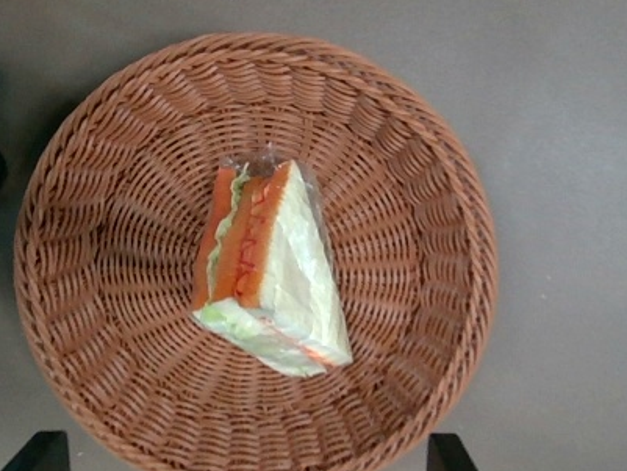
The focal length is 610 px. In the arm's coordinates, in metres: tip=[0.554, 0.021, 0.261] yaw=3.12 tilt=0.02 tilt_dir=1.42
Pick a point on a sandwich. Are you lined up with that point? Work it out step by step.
Sandwich: pixel (261, 276)
Where the gripper would land: (271, 308)
Gap right in the picture ≈ -0.005 m
Gap up in the picture ≈ 0.014 m
Picture right, in the arm's axes = (cos(yaw), sin(yaw)) = (cos(3.12), sin(3.12)) = (-1.000, 0.022)
Picture up, in the arm's axes = (-sin(yaw), cos(yaw)) = (-0.022, -1.000)
Move = gap right × picture right + gap up × picture up = -0.005 × (-1.000, 0.022) + 0.014 × (-0.022, -1.000) = (0.005, -0.014) m
Goal = tip + move = (0.554, 0.021) + (0.005, -0.014) = (0.559, 0.007) m
Length of the move = √(0.005² + (-0.014)²) = 0.015 m
Lined up (within 0.02 m)? 0.015 < 0.02, so yes
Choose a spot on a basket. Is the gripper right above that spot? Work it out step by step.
Basket: pixel (419, 176)
Where the gripper would land: (271, 308)
Gap right in the picture ≈ 0.088 m
Gap up in the picture ≈ 0.055 m
Picture right, in the arm's axes = (cos(yaw), sin(yaw)) = (cos(3.12), sin(3.12)) = (-1.000, 0.022)
Picture up, in the arm's axes = (-sin(yaw), cos(yaw)) = (-0.022, -1.000)
Move = gap right × picture right + gap up × picture up = 0.088 × (-1.000, 0.022) + 0.055 × (-0.022, -1.000) = (-0.089, -0.053) m
Goal = tip + move = (0.554, 0.021) + (-0.089, -0.053) = (0.465, -0.032) m
Length of the move = √((-0.089)² + (-0.053)²) = 0.104 m
Lined up (within 0.02 m)? 0.104 ≥ 0.02, so no
